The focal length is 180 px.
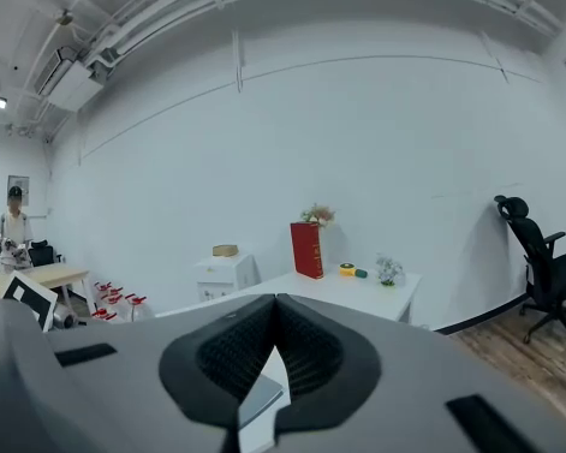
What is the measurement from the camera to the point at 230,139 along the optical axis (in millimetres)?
1252

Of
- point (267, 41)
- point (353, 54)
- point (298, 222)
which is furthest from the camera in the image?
point (267, 41)

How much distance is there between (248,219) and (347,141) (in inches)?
34.70

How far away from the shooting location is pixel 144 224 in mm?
1465

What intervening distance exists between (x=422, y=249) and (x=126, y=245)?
8.536 ft

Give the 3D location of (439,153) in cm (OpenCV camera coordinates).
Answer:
(111.4, -48.8, 99.3)

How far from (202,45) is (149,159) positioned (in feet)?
4.321

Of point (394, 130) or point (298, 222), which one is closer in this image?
point (298, 222)

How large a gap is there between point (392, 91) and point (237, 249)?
159.2 centimetres

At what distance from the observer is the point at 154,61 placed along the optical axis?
1.354 meters

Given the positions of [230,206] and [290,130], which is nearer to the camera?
[290,130]

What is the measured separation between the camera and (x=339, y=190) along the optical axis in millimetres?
1148

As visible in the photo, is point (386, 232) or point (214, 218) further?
point (214, 218)

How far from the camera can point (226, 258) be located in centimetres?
110.1

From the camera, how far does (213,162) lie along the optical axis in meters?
1.291

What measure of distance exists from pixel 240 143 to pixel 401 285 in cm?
130.2

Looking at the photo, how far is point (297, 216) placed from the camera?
3.977ft

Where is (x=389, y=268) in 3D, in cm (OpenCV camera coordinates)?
(43.3, 17.8, 68.0)

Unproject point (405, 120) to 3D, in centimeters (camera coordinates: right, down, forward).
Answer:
(87.9, -72.6, 101.7)

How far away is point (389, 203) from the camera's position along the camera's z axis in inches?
43.14

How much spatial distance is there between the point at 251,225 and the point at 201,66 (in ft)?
5.248

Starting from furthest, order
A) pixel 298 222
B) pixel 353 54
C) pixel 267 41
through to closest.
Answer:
pixel 267 41 > pixel 353 54 > pixel 298 222

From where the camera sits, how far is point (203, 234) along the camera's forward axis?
1.350 m
